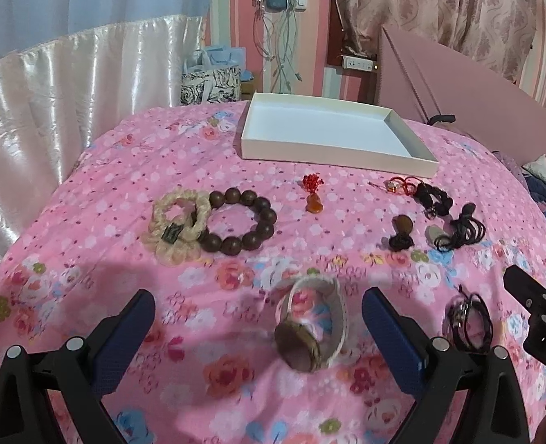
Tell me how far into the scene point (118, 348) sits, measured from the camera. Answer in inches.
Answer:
Around 2.7 in.
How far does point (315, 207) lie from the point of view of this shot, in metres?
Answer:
Roughly 0.301 m from the viewpoint.
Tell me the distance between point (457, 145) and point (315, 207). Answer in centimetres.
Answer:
Roughly 48.7 cm in a straight line.
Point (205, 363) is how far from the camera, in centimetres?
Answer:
Depth: 16.8 cm.
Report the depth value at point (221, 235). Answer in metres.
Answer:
Maybe 0.264 m.
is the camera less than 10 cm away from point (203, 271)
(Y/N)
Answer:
N
